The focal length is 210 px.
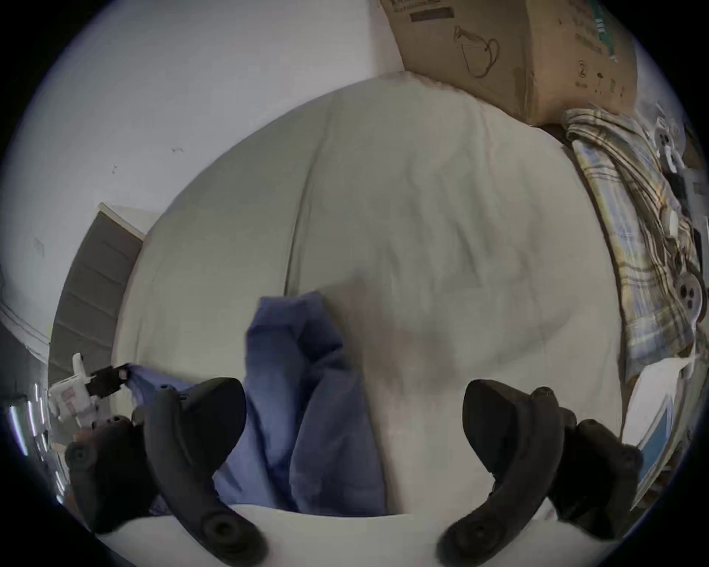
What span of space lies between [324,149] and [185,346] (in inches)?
14.75

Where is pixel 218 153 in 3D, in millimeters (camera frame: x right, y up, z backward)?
(-554, 529, -621)

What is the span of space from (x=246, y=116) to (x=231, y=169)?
32.3 cm

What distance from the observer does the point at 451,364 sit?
0.13 m

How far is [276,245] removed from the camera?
23.3cm

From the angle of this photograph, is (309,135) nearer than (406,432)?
No

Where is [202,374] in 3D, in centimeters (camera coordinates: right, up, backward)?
(-18.5, -11.0, -19.4)

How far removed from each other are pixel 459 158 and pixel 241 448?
0.39m

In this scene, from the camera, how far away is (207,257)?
28.9 cm

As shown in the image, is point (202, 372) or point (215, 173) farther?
point (215, 173)

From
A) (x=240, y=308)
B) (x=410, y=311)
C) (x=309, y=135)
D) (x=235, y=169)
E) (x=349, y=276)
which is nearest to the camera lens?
(x=410, y=311)

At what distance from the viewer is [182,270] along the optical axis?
1.035 ft

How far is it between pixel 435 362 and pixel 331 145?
34.5cm

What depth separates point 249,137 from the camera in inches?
22.66

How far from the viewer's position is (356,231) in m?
0.20

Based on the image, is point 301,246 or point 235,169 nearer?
point 301,246

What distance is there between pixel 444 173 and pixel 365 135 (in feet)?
0.55

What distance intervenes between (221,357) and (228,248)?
0.530 ft

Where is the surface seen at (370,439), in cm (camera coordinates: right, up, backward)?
(1.1, -10.7, -11.8)

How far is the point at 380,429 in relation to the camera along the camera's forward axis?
12.3cm

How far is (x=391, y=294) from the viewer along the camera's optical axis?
6.40 inches

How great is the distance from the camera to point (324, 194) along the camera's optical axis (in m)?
0.24

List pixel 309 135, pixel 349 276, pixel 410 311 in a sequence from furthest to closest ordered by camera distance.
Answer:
pixel 309 135
pixel 349 276
pixel 410 311
